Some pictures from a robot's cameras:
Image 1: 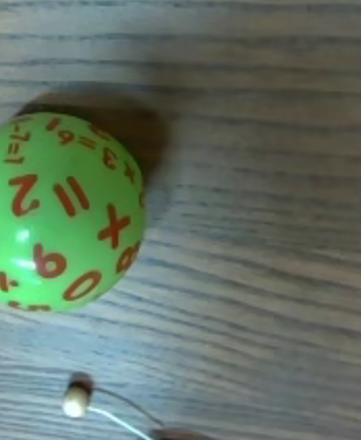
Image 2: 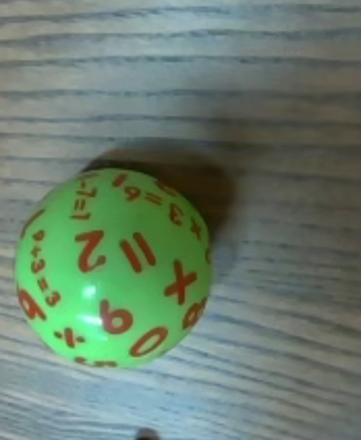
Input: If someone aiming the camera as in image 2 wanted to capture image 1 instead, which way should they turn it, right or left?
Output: right
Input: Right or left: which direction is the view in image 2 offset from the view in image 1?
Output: left
